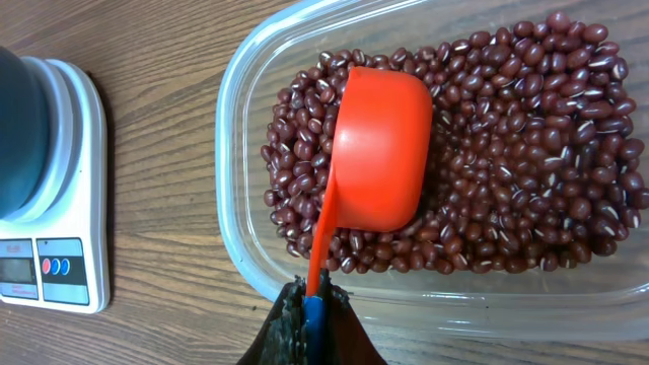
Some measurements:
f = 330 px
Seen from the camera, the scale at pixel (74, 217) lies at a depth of 10.4 inches.
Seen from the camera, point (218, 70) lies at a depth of 9.4 inches.
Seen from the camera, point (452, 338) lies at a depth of 6.3 inches.
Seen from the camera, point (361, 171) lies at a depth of 4.0 inches.
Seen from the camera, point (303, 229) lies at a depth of 5.0 inches.
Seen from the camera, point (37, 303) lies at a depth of 11.5 inches.
